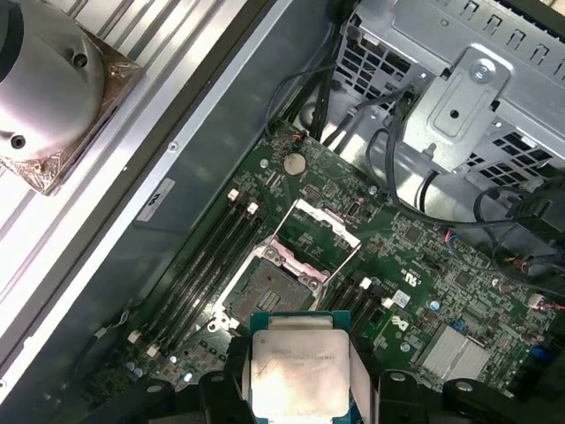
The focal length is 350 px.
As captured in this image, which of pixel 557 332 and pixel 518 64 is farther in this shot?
pixel 557 332

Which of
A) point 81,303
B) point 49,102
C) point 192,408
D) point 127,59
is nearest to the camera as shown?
point 192,408

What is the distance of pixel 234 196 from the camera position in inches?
11.80

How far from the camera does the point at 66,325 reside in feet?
0.690

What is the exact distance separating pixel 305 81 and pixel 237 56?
0.583 feet

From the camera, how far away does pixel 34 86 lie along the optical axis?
10.90 inches

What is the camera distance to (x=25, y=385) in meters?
0.206

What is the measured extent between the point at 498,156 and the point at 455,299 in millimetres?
126

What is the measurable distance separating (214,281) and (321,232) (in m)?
0.104

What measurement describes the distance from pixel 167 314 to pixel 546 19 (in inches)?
14.47

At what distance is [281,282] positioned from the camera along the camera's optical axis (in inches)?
12.10

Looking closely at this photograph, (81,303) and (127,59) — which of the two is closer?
(81,303)

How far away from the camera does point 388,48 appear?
0.247 m

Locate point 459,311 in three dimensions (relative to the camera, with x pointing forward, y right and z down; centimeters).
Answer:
(30.6, 15.8, 8.4)

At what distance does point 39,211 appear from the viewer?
344mm

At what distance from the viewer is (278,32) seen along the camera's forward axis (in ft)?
0.682

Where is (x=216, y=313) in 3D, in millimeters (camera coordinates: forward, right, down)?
(307, -56, 85)

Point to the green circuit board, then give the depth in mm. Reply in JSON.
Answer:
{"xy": [415, 266], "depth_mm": 310}
